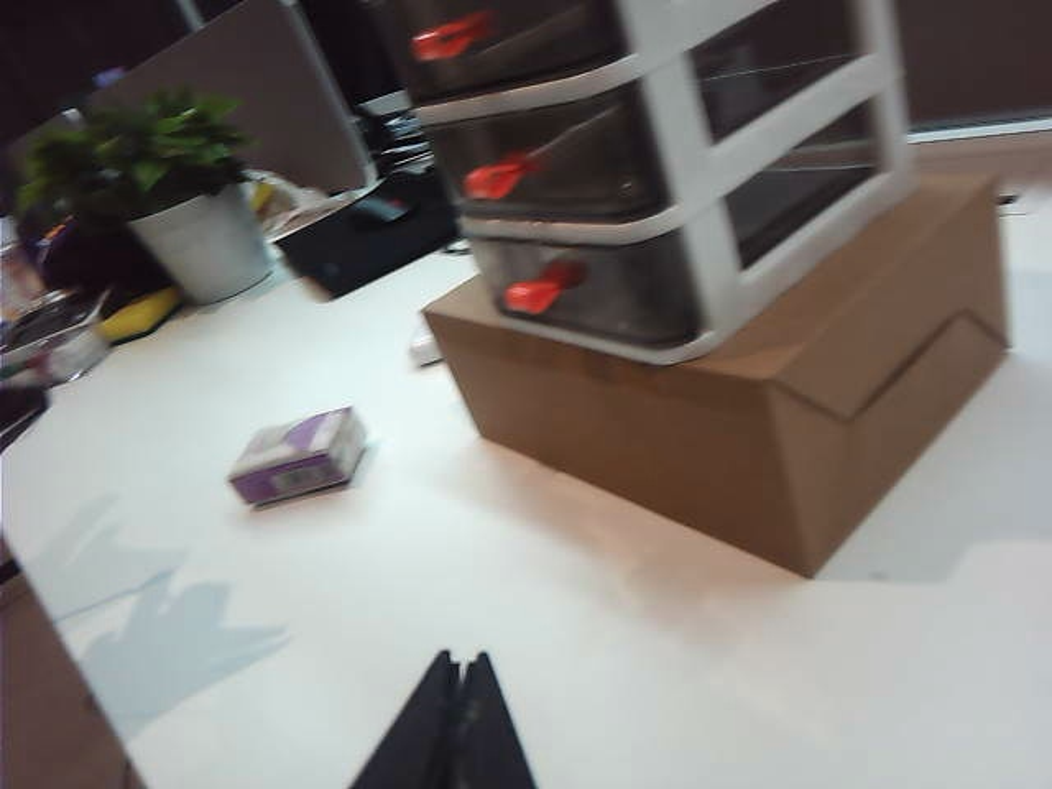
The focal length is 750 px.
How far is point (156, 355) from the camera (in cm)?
89.8
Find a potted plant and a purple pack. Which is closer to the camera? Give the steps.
Potted plant: at (183, 198), depth ≈ 93.5 cm
Purple pack: at (299, 454), depth ≈ 46.4 cm
Compare the depths: 46.4 < 93.5
Answer: purple pack
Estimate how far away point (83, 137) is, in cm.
90.9
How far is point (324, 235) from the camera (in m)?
1.023
